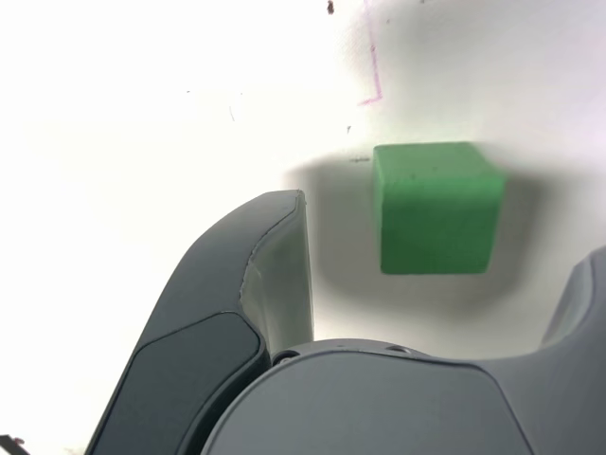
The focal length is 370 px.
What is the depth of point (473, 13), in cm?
13.2
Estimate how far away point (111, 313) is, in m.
0.226
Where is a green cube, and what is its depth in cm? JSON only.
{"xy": [436, 206], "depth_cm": 12.6}
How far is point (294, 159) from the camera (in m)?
0.166
